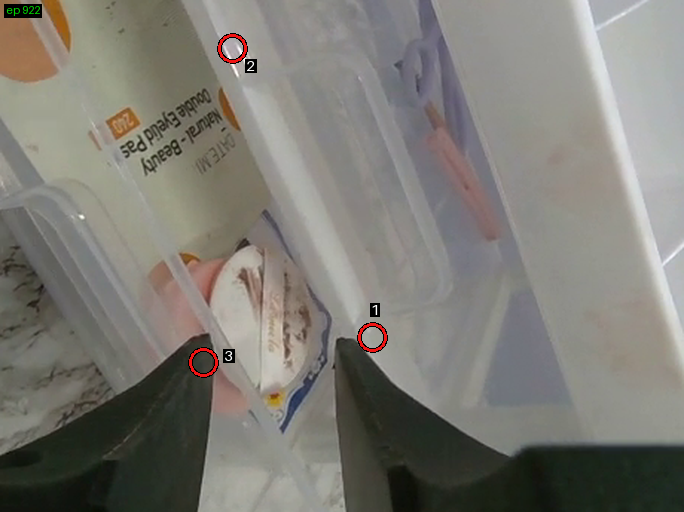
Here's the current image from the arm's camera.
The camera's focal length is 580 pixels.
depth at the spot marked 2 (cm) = 16.3
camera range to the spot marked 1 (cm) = 19.4
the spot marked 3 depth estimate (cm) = 12.9
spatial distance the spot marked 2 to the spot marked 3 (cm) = 8.9
